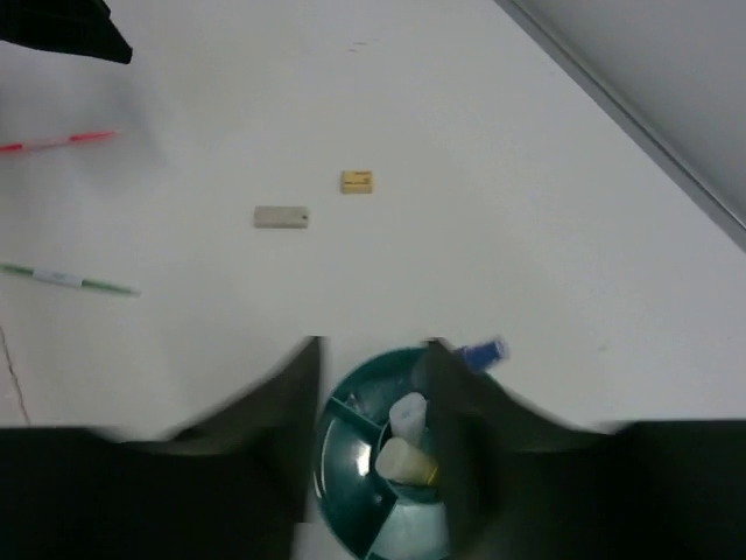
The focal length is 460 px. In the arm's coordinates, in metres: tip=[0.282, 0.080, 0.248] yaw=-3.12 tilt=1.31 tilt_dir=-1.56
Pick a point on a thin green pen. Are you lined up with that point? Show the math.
Thin green pen: at (40, 274)
Spot straight below the gripper: (363, 434)
Gap right in the image ≈ -0.312 m
Gap up in the image ≈ 0.157 m
Image right, in the arm's axes = (cos(yaw), sin(yaw)) = (cos(-3.12), sin(-3.12)) = (-1.000, -0.022)
Image up, in the arm's axes = (-sin(yaw), cos(yaw)) = (0.022, -1.000)
Move = gap right · image right + gap up · image up = -0.312 · (-1.000, -0.022) + 0.157 · (0.022, -1.000) = (0.315, -0.150) m
Target = tip + move = (0.282, 0.080) + (0.315, -0.150) = (0.597, -0.070) m
Distance to move = √(0.315² + (-0.150)²) = 0.349 m
Lined up (within 0.02 m)? 0.349 ≥ 0.02, so no
